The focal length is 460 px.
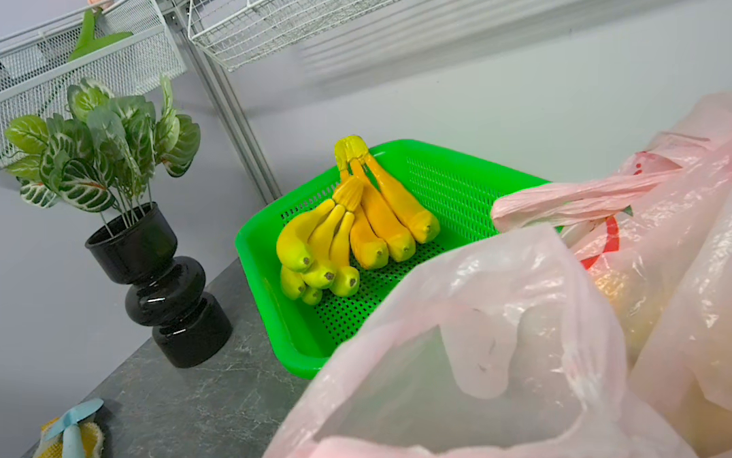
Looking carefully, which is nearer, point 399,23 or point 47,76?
point 47,76

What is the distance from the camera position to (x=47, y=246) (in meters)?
0.585

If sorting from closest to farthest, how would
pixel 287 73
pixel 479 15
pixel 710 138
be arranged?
pixel 710 138 → pixel 479 15 → pixel 287 73

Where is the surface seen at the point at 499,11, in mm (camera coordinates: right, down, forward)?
(140, -214, 537)

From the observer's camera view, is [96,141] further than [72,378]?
No

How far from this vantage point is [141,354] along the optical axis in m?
0.623

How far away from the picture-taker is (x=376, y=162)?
2.109 ft

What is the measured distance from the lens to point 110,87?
531 millimetres

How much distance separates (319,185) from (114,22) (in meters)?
0.346

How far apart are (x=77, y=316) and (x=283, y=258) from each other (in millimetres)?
350

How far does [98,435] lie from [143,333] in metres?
0.208

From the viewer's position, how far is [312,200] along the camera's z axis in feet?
2.072

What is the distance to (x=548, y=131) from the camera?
22.14 inches

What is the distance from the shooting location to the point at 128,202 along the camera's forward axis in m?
0.515

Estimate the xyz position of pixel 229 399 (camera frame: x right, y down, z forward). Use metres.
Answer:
(-0.150, 0.174, 0.474)

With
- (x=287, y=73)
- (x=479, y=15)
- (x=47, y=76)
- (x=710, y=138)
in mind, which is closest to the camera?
(x=710, y=138)

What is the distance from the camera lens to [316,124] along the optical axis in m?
0.759

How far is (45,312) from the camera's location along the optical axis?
57.4 cm

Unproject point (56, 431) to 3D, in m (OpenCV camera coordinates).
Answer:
(-0.369, 0.223, 0.492)

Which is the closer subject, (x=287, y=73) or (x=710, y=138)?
(x=710, y=138)

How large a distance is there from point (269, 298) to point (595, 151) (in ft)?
1.279

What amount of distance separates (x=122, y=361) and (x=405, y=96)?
0.543 metres

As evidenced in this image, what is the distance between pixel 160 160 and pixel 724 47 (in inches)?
21.71
